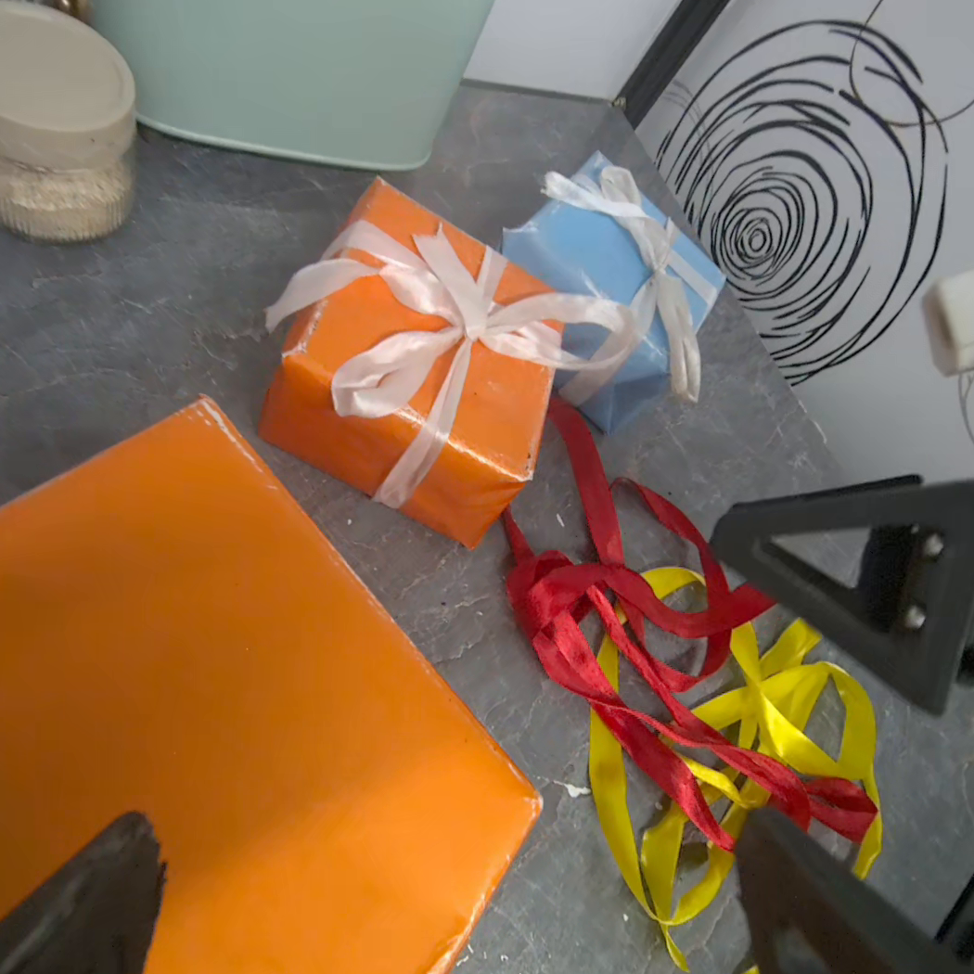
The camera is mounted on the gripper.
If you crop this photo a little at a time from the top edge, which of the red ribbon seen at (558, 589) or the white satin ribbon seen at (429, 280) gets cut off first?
the white satin ribbon
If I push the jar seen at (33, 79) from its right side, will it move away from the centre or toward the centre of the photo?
away from the centre
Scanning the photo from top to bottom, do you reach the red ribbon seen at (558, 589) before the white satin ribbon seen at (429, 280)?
no
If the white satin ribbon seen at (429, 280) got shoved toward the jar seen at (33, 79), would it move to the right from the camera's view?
no
